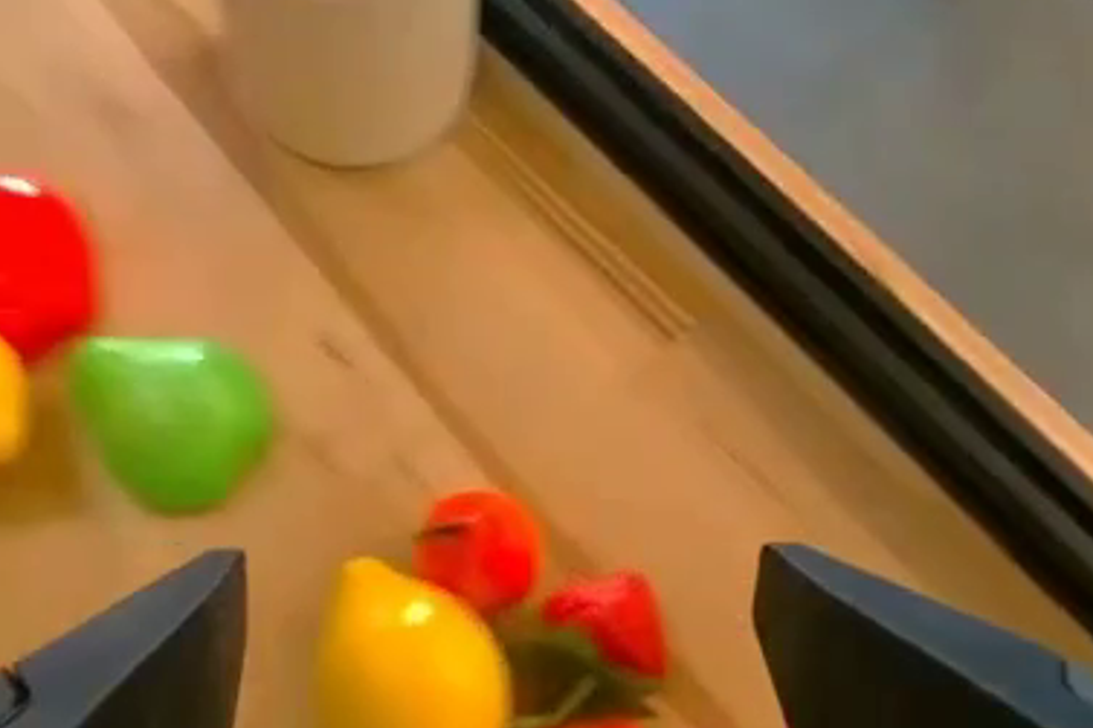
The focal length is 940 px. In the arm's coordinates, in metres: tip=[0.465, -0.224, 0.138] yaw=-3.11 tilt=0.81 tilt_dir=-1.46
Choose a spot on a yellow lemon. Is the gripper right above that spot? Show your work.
Yellow lemon: pixel (413, 662)
Where the gripper would land: (517, 719)
Error right in the image ≈ -0.023 m
Error up in the image ≈ 0.010 m
Image right, in the arm's axes = (cos(yaw), sin(yaw)) = (cos(-3.11), sin(-3.11)) = (-1.000, -0.032)
Image up, in the arm's axes = (-sin(yaw), cos(yaw)) = (0.032, -1.000)
Move = error right × image right + error up × image up = -0.023 × (-1.000, -0.032) + 0.010 × (0.032, -1.000) = (0.023, -0.009) m
New position = tip + move = (0.465, -0.224) + (0.023, -0.009) = (0.488, -0.233) m
Length of the move = √(0.023² + (-0.009)²) = 0.025 m
Lined up (within 0.02 m)? 0.025 ≥ 0.02, so no
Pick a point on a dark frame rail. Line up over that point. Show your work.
Dark frame rail: pixel (790, 245)
Where the gripper would land: (517, 719)
Error right in the image ≈ 0.082 m
Error up in the image ≈ 0.130 m
Image right, in the arm's axes = (cos(yaw), sin(yaw)) = (cos(-3.11), sin(-3.11)) = (-1.000, -0.032)
Image up, in the arm's axes = (-sin(yaw), cos(yaw)) = (0.032, -1.000)
Move = error right × image right + error up × image up = 0.082 × (-1.000, -0.032) + 0.130 × (0.032, -1.000) = (-0.078, -0.133) m
New position = tip + move = (0.465, -0.224) + (-0.078, -0.133) = (0.387, -0.357) m
Length of the move = √((-0.078)² + (-0.133)²) = 0.154 m
Already lined up (within 0.02 m)? 0.154 ≥ 0.02, so no
